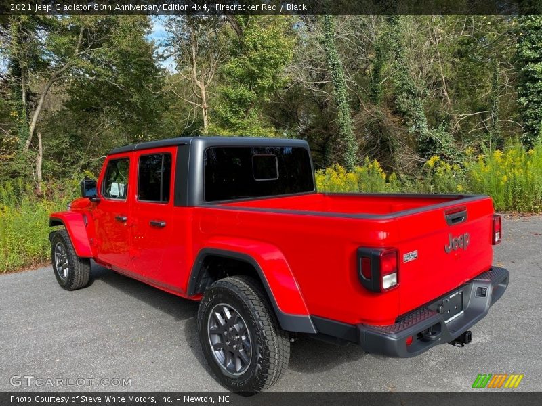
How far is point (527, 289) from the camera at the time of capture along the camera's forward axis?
180 inches

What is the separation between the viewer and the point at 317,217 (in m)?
2.41

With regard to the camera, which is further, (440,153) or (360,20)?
(360,20)

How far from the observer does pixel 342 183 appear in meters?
9.55

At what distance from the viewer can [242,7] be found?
2270cm

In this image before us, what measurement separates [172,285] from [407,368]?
2113 millimetres

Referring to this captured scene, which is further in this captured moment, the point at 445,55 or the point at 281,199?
the point at 445,55

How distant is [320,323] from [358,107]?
70.7 feet

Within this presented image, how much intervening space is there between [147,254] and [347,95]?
1792 cm

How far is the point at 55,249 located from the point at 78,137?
18291 millimetres

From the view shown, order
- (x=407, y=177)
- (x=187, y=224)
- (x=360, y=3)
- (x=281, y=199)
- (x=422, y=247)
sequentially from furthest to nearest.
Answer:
(x=360, y=3) → (x=407, y=177) → (x=281, y=199) → (x=187, y=224) → (x=422, y=247)

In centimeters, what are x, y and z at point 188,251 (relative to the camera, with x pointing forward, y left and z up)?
(332, 71, -41)

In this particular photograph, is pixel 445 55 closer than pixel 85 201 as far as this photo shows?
No

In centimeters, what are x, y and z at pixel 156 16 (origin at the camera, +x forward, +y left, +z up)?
(2359, 694, 1127)

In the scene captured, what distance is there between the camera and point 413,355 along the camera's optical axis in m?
2.29

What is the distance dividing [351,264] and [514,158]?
31.1 feet

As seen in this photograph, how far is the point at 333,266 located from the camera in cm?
233

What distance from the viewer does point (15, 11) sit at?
16.1 meters

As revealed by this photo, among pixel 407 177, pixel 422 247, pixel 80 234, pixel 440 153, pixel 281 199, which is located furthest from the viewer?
pixel 440 153

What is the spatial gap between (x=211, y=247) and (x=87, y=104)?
2168 centimetres

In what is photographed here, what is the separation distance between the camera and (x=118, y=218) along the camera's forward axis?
13.9ft

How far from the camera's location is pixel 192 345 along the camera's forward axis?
3.66 m

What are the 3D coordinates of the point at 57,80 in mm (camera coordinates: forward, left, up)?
(18766, 10269, 5908)
